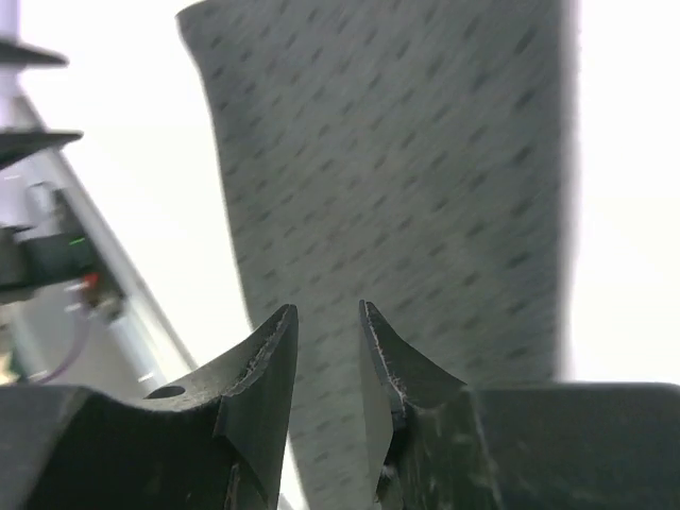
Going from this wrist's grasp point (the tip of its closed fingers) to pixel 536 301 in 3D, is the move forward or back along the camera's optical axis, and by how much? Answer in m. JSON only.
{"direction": "forward", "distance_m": 0.053}

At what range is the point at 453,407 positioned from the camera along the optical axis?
0.115ft

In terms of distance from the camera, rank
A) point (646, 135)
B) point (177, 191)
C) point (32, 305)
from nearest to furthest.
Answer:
1. point (646, 135)
2. point (177, 191)
3. point (32, 305)

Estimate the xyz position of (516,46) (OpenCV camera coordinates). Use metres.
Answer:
(0.078, -0.095, 0.186)

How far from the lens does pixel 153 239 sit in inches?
16.87

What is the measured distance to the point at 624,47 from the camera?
0.530ft

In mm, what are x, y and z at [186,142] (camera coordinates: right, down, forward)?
(-134, -99, 360)

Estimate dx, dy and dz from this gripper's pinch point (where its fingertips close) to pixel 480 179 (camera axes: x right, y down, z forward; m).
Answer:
(0.074, -0.058, 0.059)

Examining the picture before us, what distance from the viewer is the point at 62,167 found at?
1.788 feet

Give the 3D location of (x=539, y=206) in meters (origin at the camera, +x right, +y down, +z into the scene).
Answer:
(0.091, -0.024, 0.193)

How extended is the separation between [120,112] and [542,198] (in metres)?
0.41

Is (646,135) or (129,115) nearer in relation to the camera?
(646,135)

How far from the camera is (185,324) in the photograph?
42.2cm

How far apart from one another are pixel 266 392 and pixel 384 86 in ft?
0.64

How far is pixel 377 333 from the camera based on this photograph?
0.11 m

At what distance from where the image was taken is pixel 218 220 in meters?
0.35

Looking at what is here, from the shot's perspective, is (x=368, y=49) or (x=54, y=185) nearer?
(x=368, y=49)

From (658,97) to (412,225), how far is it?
4.75 inches

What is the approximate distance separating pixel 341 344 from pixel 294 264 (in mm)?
66

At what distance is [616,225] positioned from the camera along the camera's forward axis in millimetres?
175

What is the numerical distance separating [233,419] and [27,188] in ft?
2.52

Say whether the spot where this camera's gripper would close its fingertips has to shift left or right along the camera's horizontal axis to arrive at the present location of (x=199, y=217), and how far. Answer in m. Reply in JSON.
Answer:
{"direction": "left", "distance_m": 0.120}

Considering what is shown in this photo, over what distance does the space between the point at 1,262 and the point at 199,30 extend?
348 millimetres

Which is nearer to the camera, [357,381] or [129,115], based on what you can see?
[357,381]

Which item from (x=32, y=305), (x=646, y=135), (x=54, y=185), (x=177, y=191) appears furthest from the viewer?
(x=32, y=305)

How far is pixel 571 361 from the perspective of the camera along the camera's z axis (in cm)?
19.7

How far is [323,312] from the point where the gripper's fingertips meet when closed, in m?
0.15
